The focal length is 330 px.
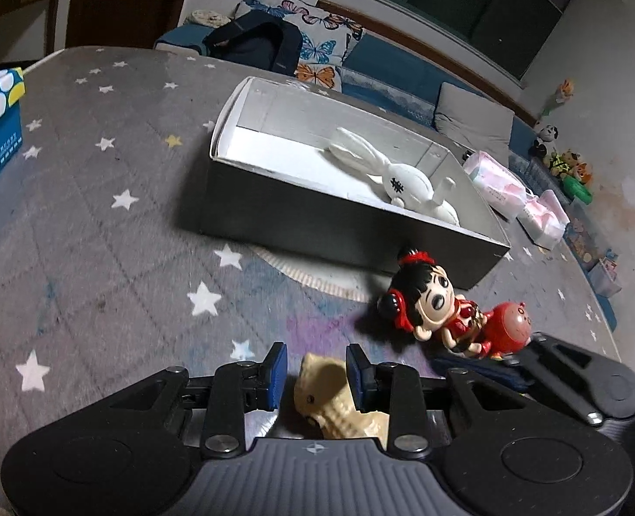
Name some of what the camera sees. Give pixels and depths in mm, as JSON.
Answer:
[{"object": "box", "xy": [349, 223], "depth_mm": 243}, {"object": "peanut toy", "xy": [328, 397], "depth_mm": 160}, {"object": "white rabbit", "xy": [397, 180], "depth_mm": 346}, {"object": "rug", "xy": [97, 228], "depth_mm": 210}]

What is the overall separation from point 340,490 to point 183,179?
290 mm

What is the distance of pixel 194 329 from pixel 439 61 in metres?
2.532

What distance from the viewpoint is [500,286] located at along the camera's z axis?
1.194ft

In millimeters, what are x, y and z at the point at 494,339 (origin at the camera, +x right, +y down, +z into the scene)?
(165, 74, 262)

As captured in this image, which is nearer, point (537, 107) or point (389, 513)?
point (389, 513)

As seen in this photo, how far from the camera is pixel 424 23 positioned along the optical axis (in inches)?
76.62

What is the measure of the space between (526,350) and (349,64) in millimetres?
1948

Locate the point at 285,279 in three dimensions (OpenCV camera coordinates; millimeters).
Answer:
(-24, 16, 248)

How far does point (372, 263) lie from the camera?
0.921 feet

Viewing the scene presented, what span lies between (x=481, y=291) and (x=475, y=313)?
0.120m

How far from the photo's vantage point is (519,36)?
2024 mm

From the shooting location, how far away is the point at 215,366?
184mm

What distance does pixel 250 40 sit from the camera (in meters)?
1.080

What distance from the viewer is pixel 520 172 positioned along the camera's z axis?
2.065m

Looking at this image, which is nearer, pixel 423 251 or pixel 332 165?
pixel 423 251

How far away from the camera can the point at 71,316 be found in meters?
0.162

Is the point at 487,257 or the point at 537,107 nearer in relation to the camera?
the point at 487,257
